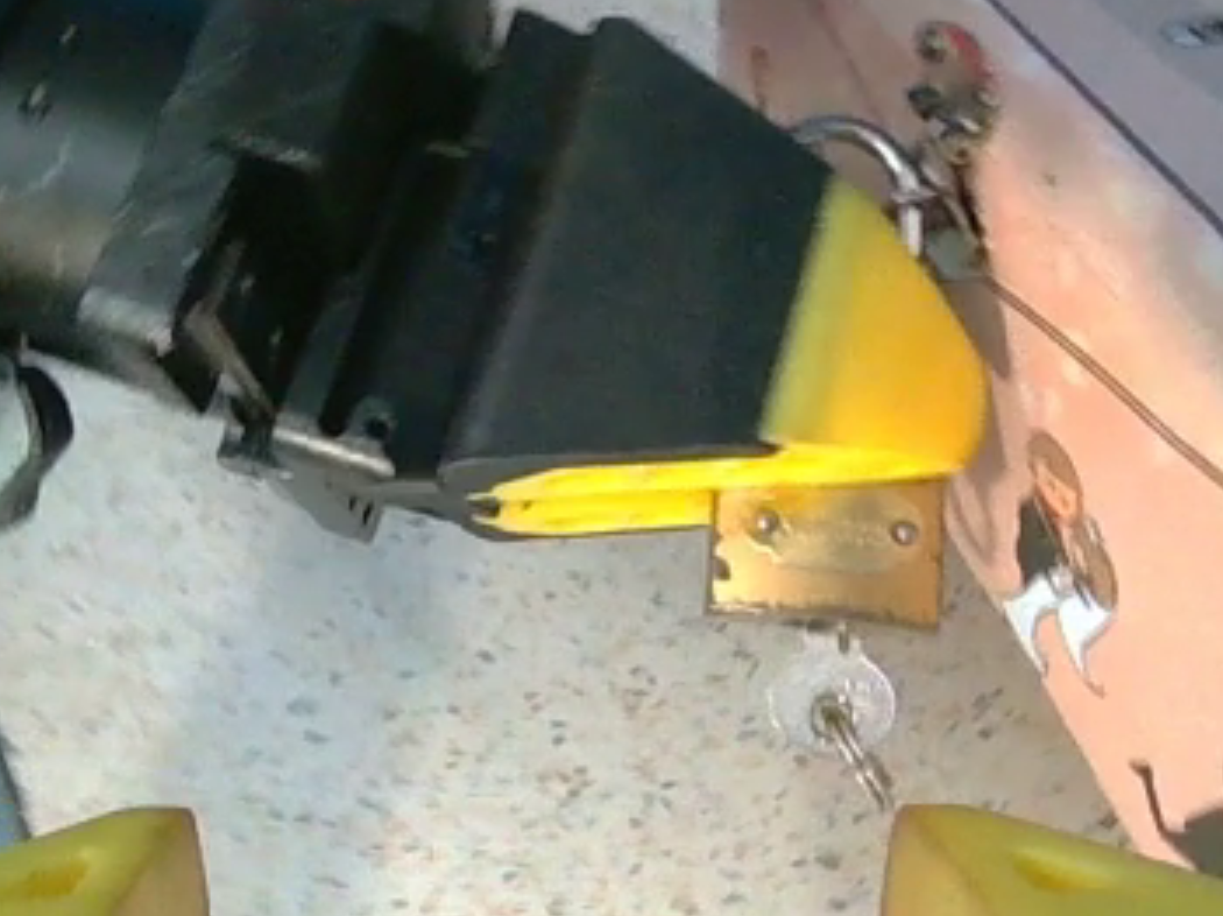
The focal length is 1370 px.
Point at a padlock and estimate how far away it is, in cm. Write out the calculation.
Position in the image: (826, 550)
Edges: (715, 546), (942, 554)
Span in pixels = √((942 - 715)² + (554 - 546)²) = 227 px
Actual span ≈ 2.9 cm
Distance = focal length × actual span / span in pixels = 1370 × 2.9 / 227 = 17.5 cm
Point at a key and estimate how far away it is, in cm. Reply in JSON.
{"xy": [836, 707], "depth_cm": 17.4}
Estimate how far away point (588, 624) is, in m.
0.304
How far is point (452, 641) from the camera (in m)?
0.315
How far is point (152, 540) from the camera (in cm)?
37.7
